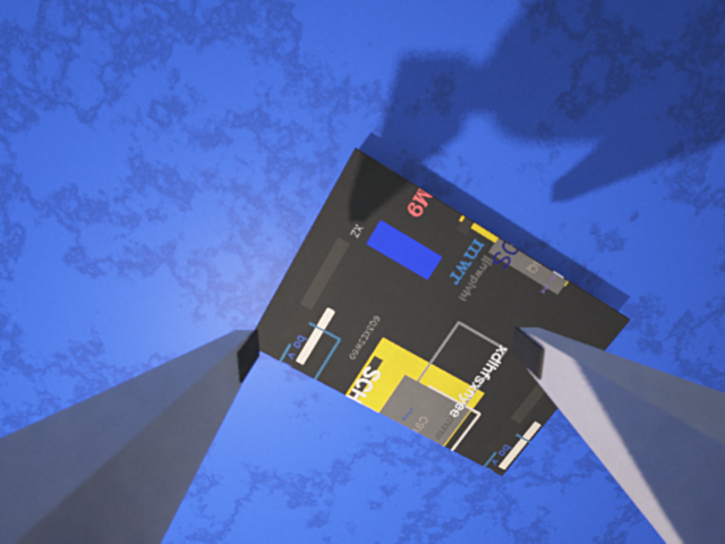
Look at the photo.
From the lens, the book at (425, 315) is about 22.1 centimeters away.
The Euclidean distance from the surface at (337, 428) to the book at (425, 315) measures 12.6 centimeters.
The surface at (679, 53) is at a depth of 20.8 centimeters.
The camera sees the surface at (614, 291) at a depth of 24.4 centimeters.
Relative to the camera, the surface at (466, 227) sits at a depth of 20.7 centimeters.
The distance between the lens and the surface at (460, 330) is 22.3 centimeters.
The distance between the lens and the surface at (424, 521) is 29.1 centimeters.
The distance between the camera and the surface at (337, 428) comes out to 26.9 centimeters.
